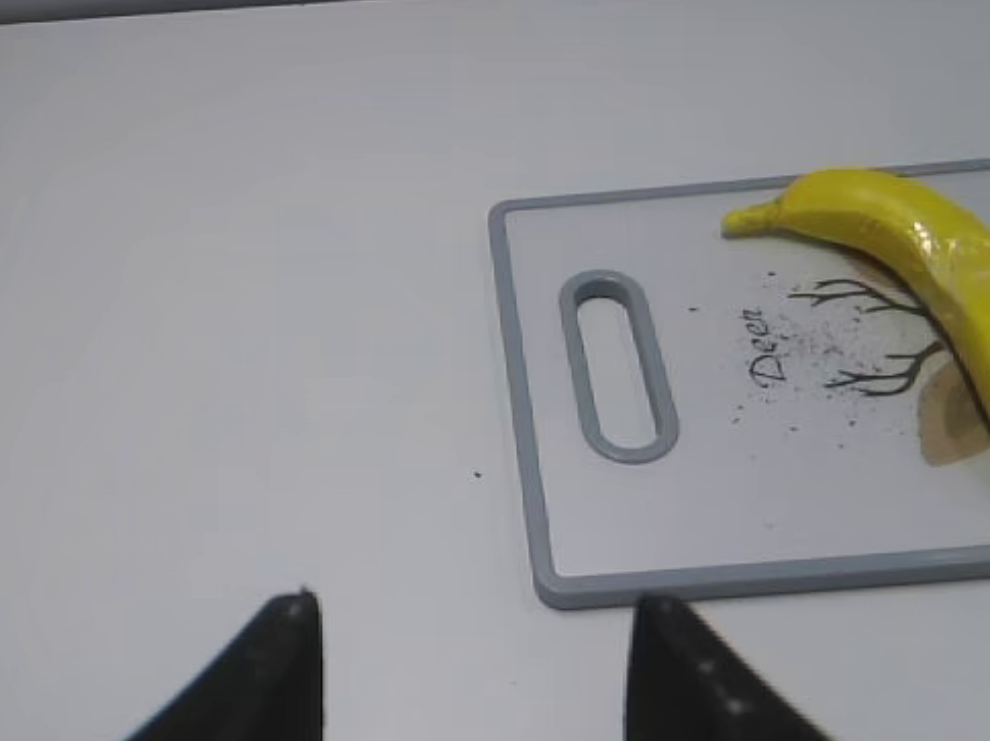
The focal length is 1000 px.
Query: How deep is the cutting board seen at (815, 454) relative to the fingertips, in the gripper's pointing direction? Answer in a sentence.
Result: Along the tool axis, the cutting board sits beyond the tool tip by 271 millimetres.
Query: Is the cutting board located on the left relative to the gripper in this image? Reply YES or NO.
Result: NO
Query: Is the banana further left than the gripper is? Reply YES or NO.
Result: NO
